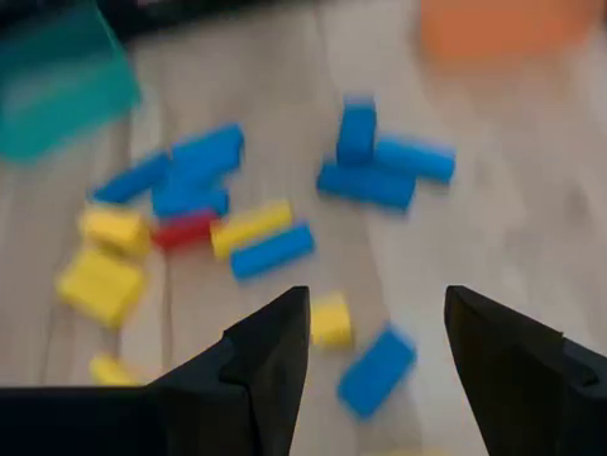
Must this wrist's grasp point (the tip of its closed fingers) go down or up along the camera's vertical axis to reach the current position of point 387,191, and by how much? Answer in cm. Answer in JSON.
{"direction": "up", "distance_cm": 5.2}

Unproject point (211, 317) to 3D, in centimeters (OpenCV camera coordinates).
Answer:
(-7.9, 7.8, 36.4)

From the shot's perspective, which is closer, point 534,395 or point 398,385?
point 534,395

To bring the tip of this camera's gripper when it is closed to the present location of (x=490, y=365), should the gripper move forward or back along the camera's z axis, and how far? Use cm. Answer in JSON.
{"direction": "back", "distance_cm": 3.0}

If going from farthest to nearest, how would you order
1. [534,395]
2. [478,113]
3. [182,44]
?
[182,44] > [478,113] > [534,395]

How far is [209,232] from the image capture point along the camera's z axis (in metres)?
0.390

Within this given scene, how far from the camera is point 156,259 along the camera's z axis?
15.87 inches

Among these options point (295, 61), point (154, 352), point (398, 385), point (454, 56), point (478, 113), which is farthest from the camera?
point (295, 61)

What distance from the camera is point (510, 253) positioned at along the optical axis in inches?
12.83

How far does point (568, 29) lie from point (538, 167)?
0.573 ft

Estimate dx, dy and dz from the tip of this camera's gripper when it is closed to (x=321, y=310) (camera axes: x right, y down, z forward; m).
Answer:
(-0.006, 0.044, 0.206)

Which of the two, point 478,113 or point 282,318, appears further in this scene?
point 478,113

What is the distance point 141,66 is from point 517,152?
46.1 cm

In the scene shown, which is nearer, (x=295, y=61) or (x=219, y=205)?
(x=219, y=205)

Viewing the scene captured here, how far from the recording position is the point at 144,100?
508 mm

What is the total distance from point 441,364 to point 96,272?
0.315m

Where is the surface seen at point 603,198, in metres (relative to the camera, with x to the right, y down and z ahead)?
(0.258, -0.026, 0.327)

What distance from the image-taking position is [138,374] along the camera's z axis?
35.6 cm

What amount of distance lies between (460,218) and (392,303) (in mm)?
98

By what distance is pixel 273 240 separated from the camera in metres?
0.368

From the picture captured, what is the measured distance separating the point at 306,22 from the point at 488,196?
0.320 m

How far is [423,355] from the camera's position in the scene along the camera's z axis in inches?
12.15

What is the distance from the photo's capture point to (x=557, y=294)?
0.303m

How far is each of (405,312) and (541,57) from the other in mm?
310

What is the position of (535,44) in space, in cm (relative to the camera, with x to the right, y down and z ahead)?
(24.8, -19.6, 41.4)

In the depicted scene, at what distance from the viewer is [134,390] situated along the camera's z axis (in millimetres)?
36

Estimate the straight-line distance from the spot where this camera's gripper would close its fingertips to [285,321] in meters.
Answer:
0.036
